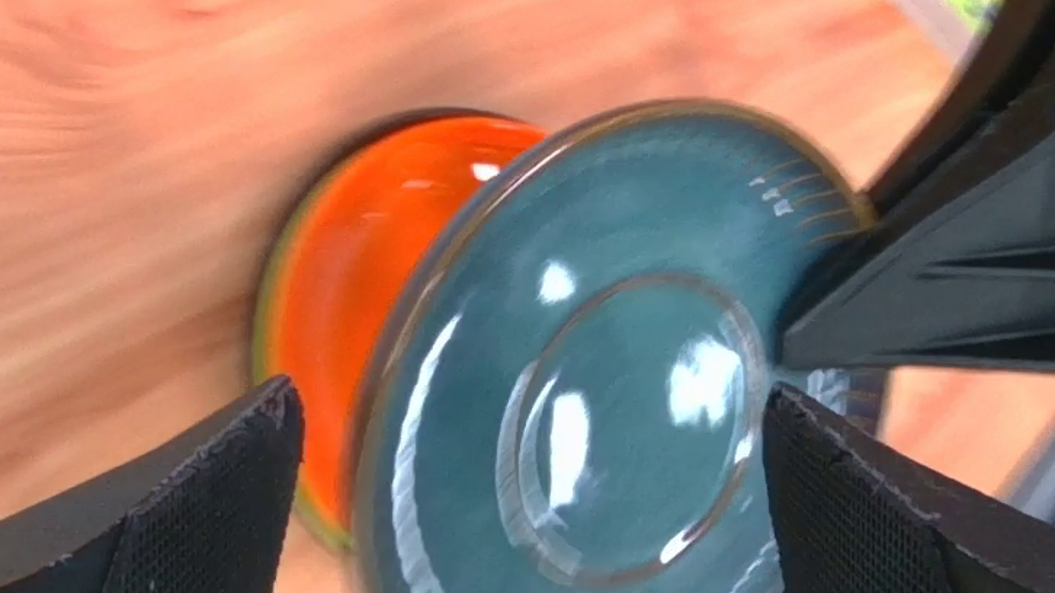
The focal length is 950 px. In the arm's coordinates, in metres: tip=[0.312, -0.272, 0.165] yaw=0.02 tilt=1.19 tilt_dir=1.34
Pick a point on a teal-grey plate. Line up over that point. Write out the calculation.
Teal-grey plate: at (573, 455)
Where the gripper would land: (446, 423)
Gap right in the image ≈ 0.034 m
Gap up in the image ≈ -0.004 m
Image right, in the arm's axes = (cos(yaw), sin(yaw)) = (cos(0.02), sin(0.02)) = (1.000, 0.020)
Image up, in the arm's axes = (-sin(yaw), cos(yaw)) = (-0.020, 1.000)
Move = gap right × image right + gap up × image up = 0.034 × (1.000, 0.020) + (-0.004) × (-0.020, 1.000) = (0.034, -0.003) m
New position = tip + move = (0.312, -0.272) + (0.034, -0.003) = (0.346, -0.275) m
Distance to move = √(0.034² + (-0.003)²) = 0.034 m
Lined up before moving (within 0.02 m)? 0.034 ≥ 0.02, so no
